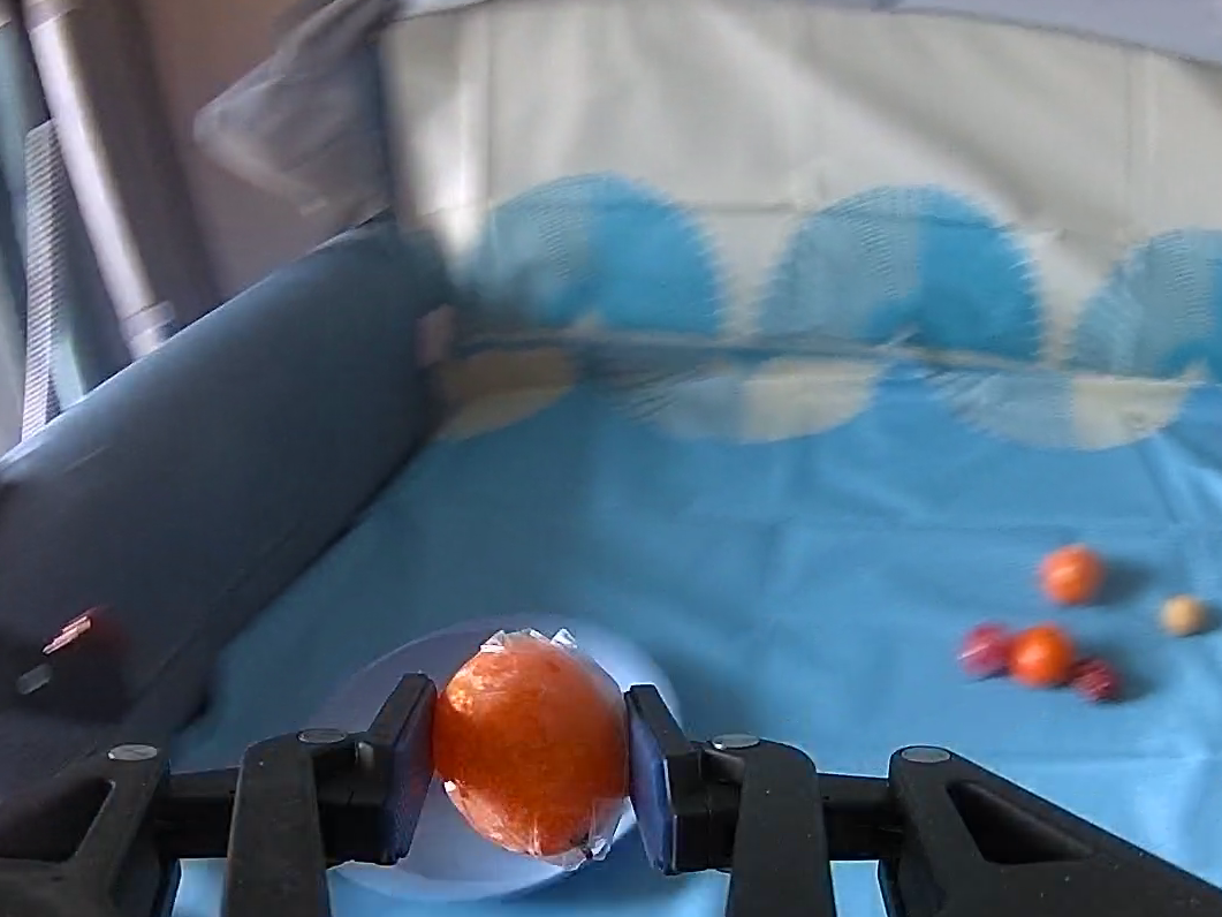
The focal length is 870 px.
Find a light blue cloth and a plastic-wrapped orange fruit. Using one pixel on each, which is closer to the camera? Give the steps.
Light blue cloth: pixel (804, 588), depth ~ 53.7 cm
Plastic-wrapped orange fruit: pixel (529, 727), depth ~ 12.8 cm
Comparison: 12.8 < 53.7
Answer: plastic-wrapped orange fruit
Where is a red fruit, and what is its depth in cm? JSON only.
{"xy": [989, 644], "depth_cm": 43.5}
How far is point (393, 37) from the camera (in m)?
0.766
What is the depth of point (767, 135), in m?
0.690
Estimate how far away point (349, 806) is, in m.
0.093
